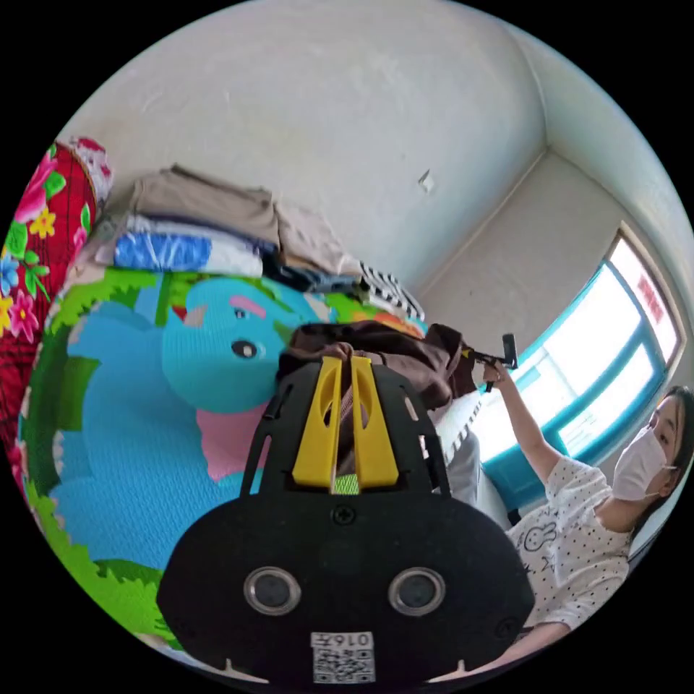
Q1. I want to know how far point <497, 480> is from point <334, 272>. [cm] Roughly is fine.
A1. 280 centimetres

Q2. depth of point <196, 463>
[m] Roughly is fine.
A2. 0.21 metres

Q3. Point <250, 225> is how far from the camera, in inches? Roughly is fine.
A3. 20 inches

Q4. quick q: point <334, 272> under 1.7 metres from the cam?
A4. yes

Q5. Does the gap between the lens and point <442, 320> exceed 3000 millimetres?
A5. no

